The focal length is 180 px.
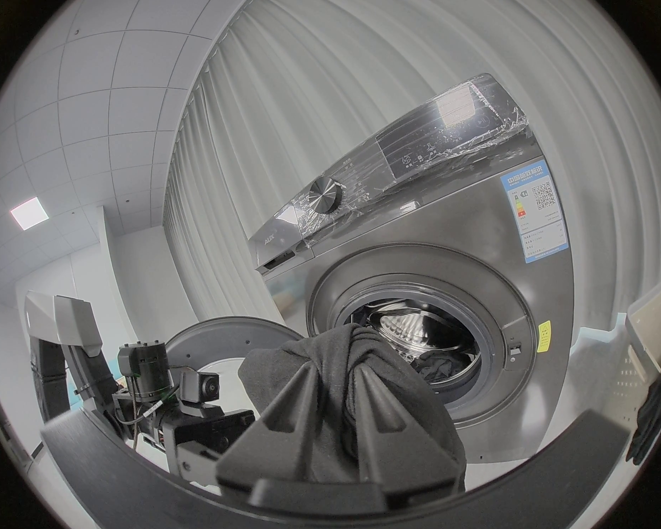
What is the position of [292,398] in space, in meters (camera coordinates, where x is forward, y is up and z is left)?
(0.064, -0.054, 0.015)

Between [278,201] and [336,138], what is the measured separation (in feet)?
1.426

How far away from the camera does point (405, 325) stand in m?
0.629

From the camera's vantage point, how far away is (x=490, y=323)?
0.691 ft

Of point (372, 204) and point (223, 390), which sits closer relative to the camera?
point (372, 204)

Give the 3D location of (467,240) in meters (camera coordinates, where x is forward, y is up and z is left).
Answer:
(0.198, 0.030, -0.172)

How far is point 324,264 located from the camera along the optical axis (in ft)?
1.115

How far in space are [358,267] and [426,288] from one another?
4.56 inches

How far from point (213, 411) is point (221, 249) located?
161.2cm

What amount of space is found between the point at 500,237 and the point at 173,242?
13.495 ft

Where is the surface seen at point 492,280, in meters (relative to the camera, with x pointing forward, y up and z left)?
(0.196, -0.021, -0.215)

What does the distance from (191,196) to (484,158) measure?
238.2 cm

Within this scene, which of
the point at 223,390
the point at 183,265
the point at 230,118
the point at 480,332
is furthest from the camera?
the point at 183,265

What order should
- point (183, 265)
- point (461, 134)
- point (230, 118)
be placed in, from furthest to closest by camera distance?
1. point (183, 265)
2. point (230, 118)
3. point (461, 134)

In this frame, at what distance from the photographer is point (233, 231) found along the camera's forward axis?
1265mm

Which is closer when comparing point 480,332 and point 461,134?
point 461,134

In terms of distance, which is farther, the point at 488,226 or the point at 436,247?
the point at 436,247

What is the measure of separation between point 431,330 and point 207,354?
664 mm

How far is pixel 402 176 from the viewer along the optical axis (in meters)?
0.212

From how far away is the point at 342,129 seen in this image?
0.667 meters

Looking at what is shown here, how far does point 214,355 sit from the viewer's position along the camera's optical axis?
31.5 cm

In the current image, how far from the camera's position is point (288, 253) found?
1.245ft

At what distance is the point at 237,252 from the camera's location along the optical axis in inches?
51.81
